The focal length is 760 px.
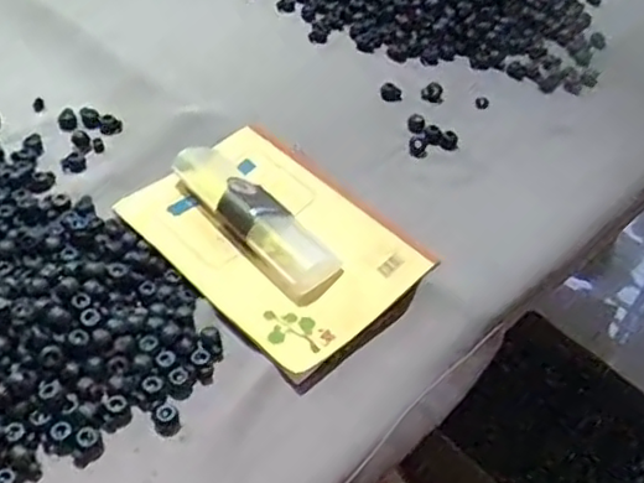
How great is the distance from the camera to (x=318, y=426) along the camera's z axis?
0.478 meters

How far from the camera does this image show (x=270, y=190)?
0.618 m

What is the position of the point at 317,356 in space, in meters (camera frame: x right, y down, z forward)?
(-0.003, 0.076, 0.506)

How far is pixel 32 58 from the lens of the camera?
0.712 metres

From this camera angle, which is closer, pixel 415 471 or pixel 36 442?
pixel 36 442

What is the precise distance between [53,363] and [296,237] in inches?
7.17

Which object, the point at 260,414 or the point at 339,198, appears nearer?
the point at 260,414

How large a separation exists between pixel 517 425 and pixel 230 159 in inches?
20.27

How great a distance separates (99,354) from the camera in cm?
49.0

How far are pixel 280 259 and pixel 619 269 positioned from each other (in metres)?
1.228

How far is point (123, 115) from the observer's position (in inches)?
26.65

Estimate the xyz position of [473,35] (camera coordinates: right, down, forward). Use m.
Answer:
(0.154, -0.209, 0.768)

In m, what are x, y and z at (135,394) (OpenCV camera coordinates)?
(-0.117, 0.096, 0.479)

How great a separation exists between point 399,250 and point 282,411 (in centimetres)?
14.8

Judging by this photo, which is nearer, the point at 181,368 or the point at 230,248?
the point at 181,368

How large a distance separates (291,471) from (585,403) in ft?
1.863

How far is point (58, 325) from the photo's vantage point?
0.494 m

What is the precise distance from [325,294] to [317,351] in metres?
0.047

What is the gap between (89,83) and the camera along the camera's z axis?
2.270 feet

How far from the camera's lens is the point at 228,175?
595mm

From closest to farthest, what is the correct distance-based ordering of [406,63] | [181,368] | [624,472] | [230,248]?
[181,368], [230,248], [406,63], [624,472]

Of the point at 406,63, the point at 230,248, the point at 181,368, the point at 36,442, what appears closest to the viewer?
the point at 36,442

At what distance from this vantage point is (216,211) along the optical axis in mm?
569
